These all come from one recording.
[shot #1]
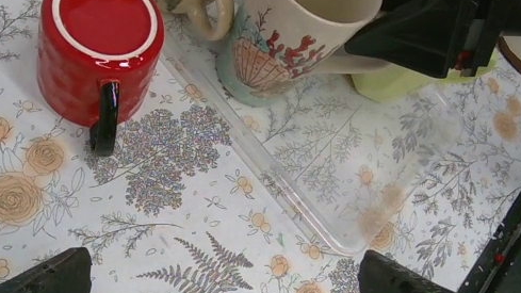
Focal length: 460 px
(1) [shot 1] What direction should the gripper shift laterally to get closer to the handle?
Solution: Left.
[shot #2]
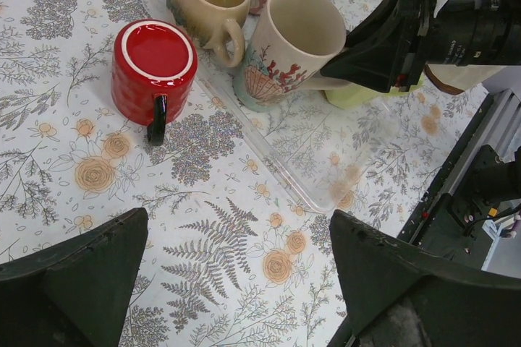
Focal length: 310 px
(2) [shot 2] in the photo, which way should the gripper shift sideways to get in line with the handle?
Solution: Left.
